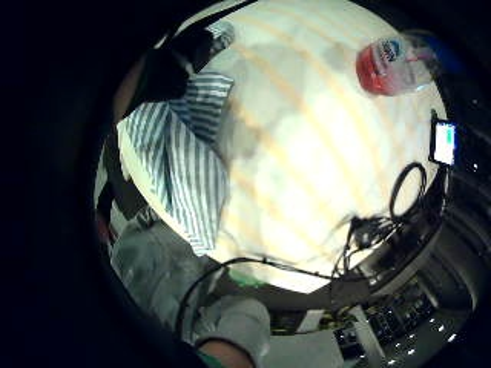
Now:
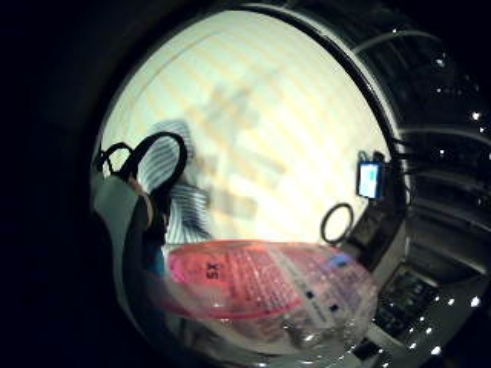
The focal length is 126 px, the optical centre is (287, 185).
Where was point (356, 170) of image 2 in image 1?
[430, 129]
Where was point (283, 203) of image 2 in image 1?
[364, 128]
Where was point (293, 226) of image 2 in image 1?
[370, 173]
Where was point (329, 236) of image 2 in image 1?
[397, 208]
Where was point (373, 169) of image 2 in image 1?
[450, 130]
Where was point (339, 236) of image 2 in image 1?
[405, 212]
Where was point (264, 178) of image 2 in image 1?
[343, 85]
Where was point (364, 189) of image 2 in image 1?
[439, 152]
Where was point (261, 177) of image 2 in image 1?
[339, 81]
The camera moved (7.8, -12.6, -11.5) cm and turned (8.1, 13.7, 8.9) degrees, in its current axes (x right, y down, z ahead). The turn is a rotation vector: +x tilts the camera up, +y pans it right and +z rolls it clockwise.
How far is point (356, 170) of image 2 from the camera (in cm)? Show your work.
Same point in image 1: (430, 129)
Lens distortion: too large to triangulate
Estimated depth ≈ 37.7 cm
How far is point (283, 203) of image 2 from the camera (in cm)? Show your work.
Same point in image 1: (364, 128)
Lens distortion: too large to triangulate
Estimated depth ≈ 31.6 cm
